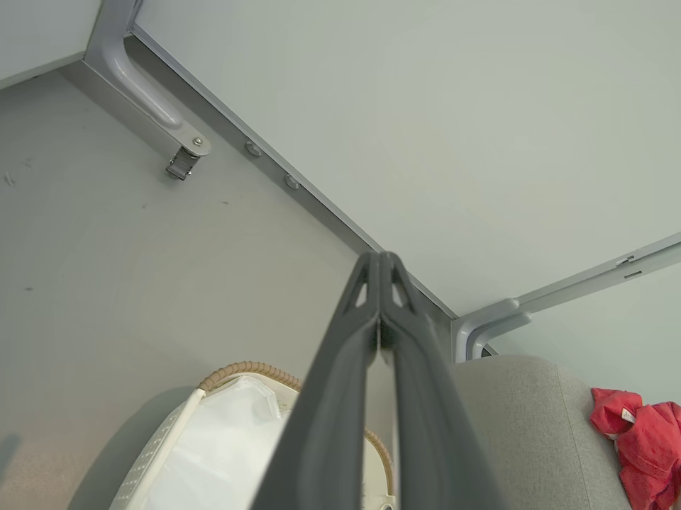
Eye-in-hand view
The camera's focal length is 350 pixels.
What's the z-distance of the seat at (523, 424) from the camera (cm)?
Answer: 50.7 cm
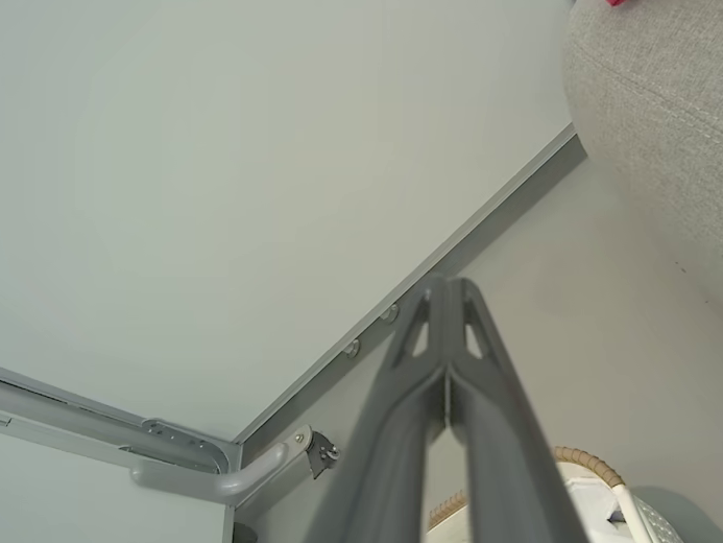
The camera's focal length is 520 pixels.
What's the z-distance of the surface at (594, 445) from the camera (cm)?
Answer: 52.5 cm
